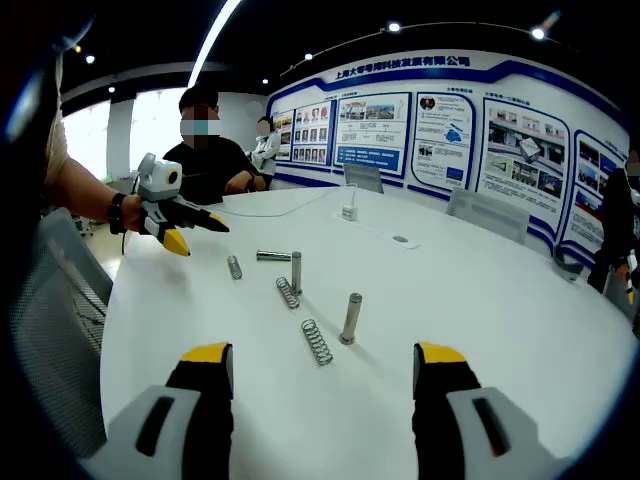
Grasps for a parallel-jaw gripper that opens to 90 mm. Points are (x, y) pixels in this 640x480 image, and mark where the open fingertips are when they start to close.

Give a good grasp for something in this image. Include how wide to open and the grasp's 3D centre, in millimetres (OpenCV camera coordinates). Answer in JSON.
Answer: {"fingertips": [[223, 269], [244, 264]], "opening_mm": 36, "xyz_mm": [-139, 31, 309]}

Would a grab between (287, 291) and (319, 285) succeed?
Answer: No

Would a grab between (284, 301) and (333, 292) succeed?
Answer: No

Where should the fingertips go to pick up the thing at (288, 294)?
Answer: [[284, 274], [304, 280]]

